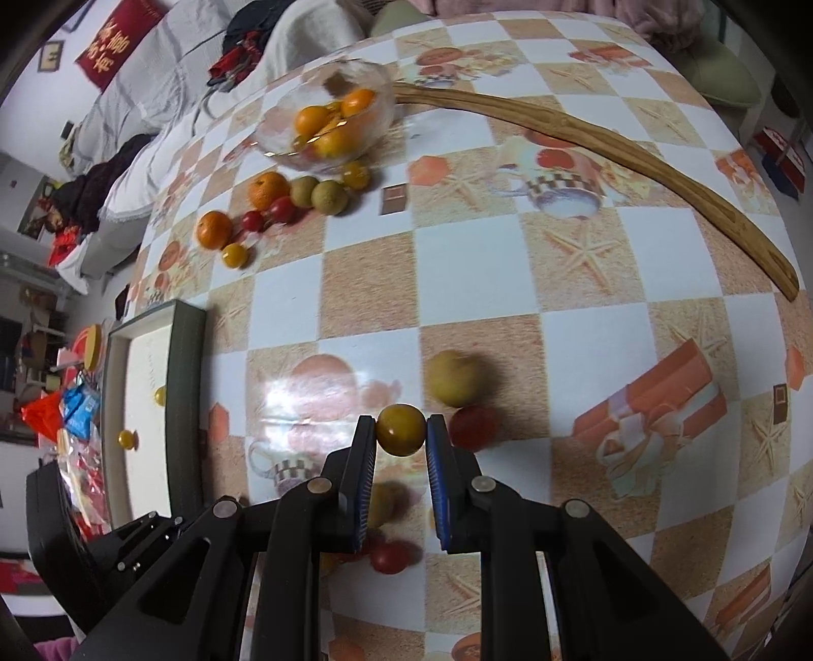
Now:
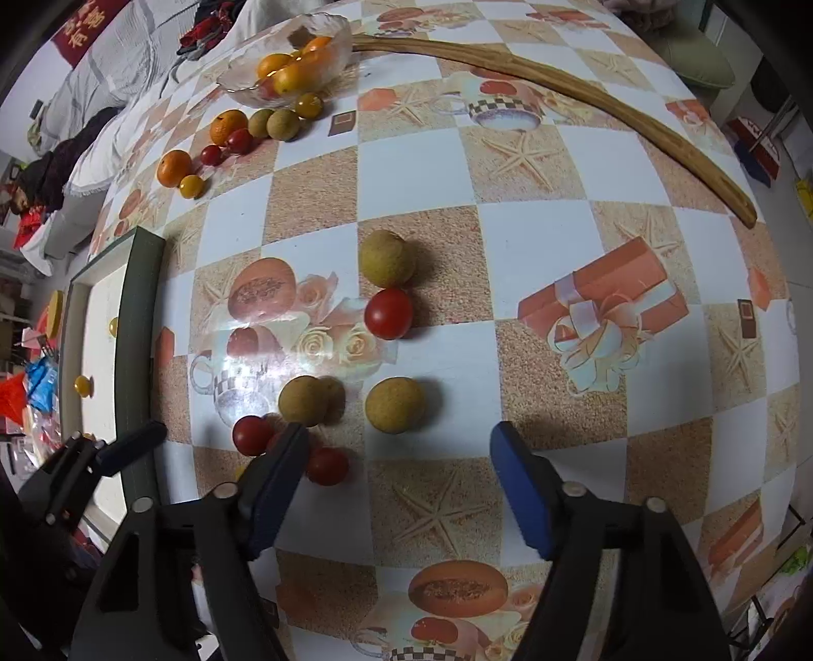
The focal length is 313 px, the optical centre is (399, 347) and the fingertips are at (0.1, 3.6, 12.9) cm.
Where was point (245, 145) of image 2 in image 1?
[289, 215]
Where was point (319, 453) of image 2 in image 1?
[383, 548]
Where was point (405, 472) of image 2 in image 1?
[459, 563]
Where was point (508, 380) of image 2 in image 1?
[558, 491]
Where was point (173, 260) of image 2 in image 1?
[220, 335]
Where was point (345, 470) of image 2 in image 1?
[405, 561]
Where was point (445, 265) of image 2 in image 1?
[507, 381]
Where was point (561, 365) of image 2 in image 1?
[606, 476]
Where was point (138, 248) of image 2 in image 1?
[180, 322]
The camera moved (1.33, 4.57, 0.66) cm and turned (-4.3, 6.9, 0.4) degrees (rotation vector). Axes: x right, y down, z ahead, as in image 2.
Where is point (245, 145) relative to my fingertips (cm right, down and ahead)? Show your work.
Match in image 1: (289, 215)
Lens distortion: too large to triangulate
Depth by eye ≈ 19.1 cm
Right of the camera ≈ -12.4 cm
Down from the camera ≈ -16.2 cm
Offset = (right, down, depth) - fingertips = (-12.4, -16.2, 19.1) - (0.1, 3.6, 12.9) = (-12.5, -19.8, 6.2) cm
Between the fingers? no
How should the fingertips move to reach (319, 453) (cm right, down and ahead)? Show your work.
Match in image 1: (383, 548)
Lens distortion: too large to triangulate
Depth by eye ≈ 13.9 cm
Right of the camera ≈ -3.8 cm
Down from the camera ≈ 5.0 cm
Offset = (right, down, depth) - fingertips = (-3.8, 5.0, 13.9) - (0.1, 3.6, 12.9) = (-3.9, 1.4, 1.0) cm
Between the fingers? maybe
